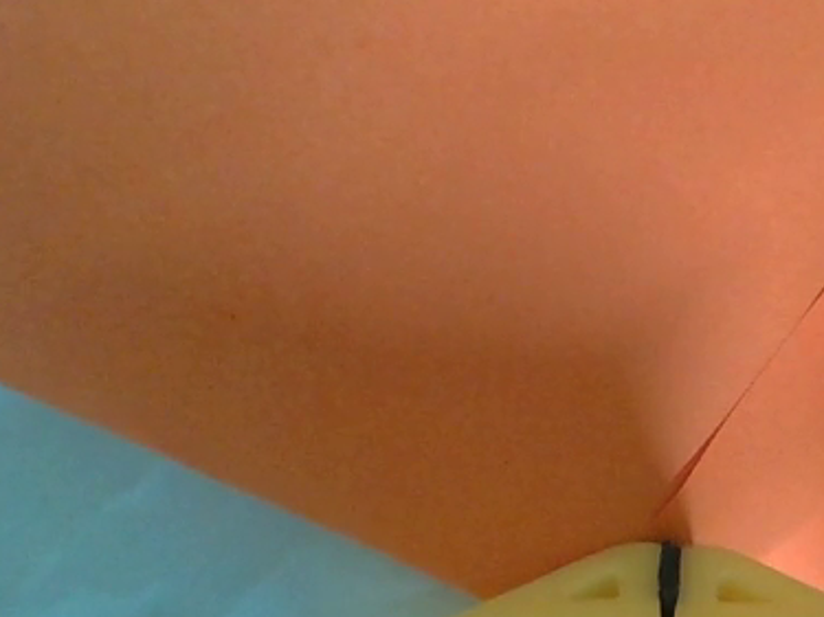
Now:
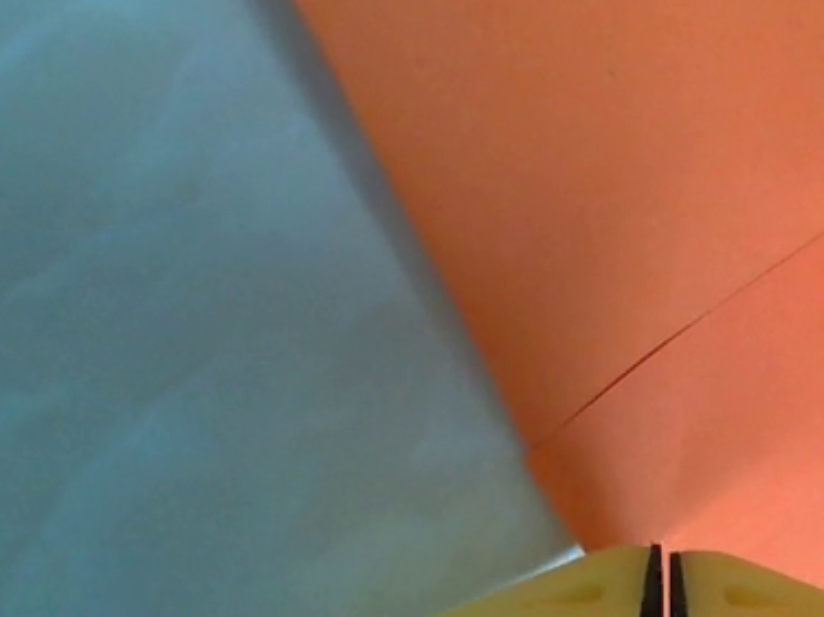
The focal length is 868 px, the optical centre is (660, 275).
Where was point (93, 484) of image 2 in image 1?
out of view
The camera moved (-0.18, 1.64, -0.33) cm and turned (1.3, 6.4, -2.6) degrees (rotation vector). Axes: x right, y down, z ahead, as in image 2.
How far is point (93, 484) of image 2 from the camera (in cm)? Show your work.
In image 1: out of view, so can't triangulate
Depth ≈ 7.3 cm
